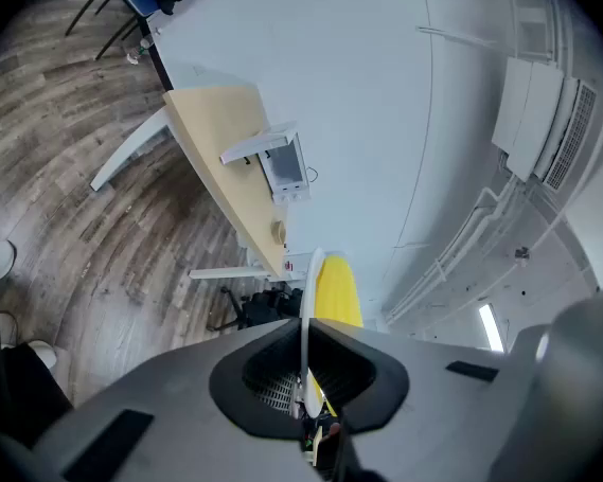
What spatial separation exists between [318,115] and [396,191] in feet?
3.460

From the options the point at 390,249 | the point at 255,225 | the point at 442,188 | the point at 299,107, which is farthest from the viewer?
the point at 390,249

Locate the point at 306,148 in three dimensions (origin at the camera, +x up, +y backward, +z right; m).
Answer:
(0.754, -1.200, 0.045)

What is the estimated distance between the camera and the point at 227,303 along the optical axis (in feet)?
4.606

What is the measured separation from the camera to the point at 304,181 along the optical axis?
2.934 feet

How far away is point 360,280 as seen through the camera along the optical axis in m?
2.972

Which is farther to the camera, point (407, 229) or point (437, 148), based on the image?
point (407, 229)

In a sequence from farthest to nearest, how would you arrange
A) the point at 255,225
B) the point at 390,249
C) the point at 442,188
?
the point at 390,249, the point at 442,188, the point at 255,225

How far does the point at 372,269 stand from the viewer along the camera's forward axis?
2.659 meters

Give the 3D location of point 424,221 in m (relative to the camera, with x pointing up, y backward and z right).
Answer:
(0.245, -1.772, 1.585)

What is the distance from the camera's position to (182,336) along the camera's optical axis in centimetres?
85.5

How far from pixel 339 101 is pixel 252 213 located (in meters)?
1.026

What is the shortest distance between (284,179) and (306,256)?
4.926ft

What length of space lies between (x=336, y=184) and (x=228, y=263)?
4.323 feet

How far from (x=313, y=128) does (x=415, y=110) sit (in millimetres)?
838

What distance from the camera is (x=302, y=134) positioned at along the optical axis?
1.107 metres

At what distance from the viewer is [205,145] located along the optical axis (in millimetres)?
380

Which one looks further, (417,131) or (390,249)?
(390,249)

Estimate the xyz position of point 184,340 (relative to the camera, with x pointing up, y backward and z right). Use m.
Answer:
(-0.698, -0.861, -0.810)

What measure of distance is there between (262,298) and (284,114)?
1450 millimetres

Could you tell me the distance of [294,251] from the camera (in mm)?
2277

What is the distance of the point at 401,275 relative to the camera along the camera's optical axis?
9.410 feet

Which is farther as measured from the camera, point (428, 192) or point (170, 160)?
point (428, 192)
